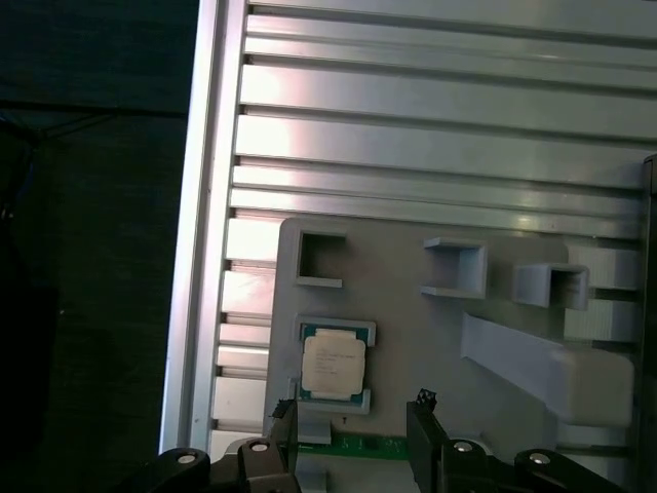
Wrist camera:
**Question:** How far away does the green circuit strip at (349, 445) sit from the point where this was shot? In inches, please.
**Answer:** 11.1 inches

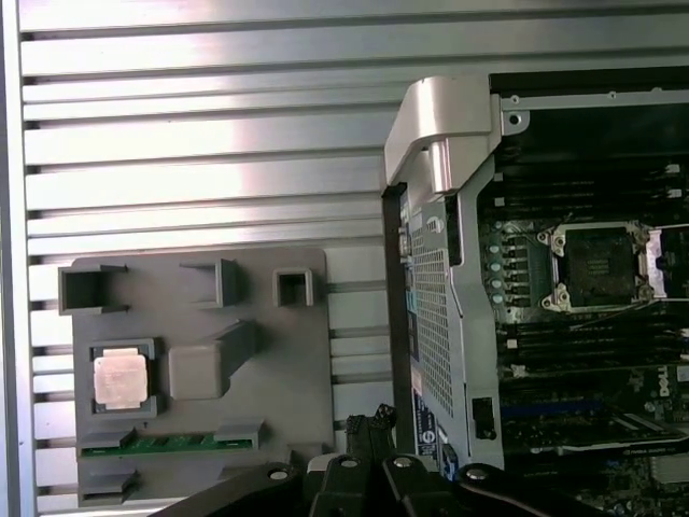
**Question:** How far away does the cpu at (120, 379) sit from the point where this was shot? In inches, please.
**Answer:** 13.6 inches

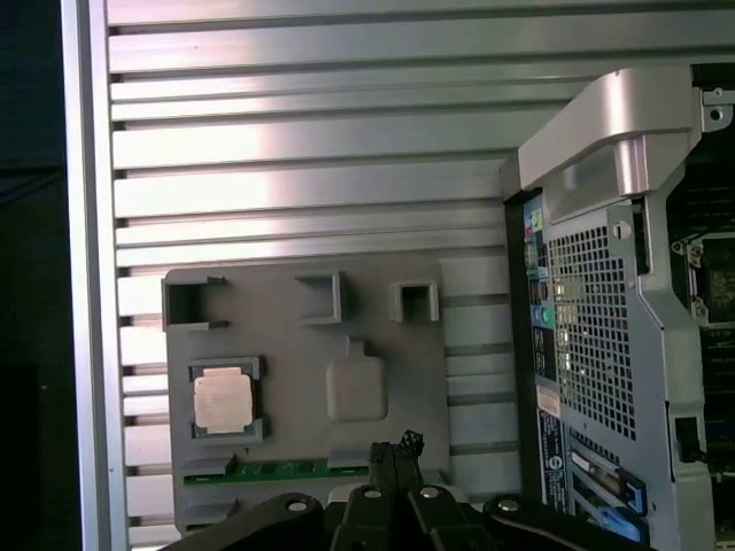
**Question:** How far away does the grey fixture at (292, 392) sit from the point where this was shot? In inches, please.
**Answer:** 14.1 inches

